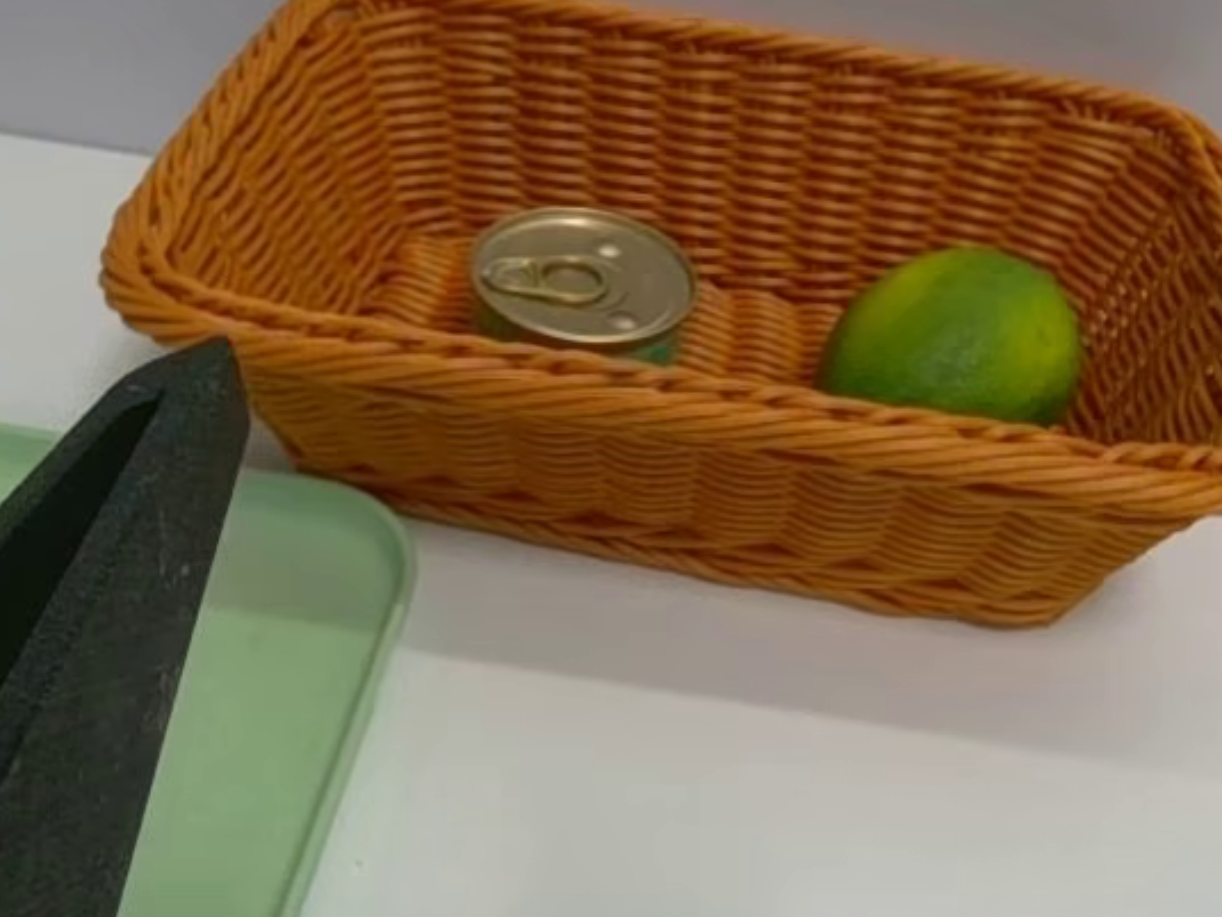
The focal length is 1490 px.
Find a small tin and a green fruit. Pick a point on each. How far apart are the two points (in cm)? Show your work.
Small tin: at (580, 270), depth ≈ 44.0 cm
Green fruit: at (954, 338), depth ≈ 40.0 cm
Offset in the image plane ≈ 10.6 cm
Depth offset = 44.0 − 40.0 = 4.0 cm
Straight-line distance = √(offset in the image plane² + depth offset²) = √(10.6² + 4.0²) = 11.3 cm
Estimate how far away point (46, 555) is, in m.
0.097
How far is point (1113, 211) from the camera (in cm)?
47.4
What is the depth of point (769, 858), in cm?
36.0
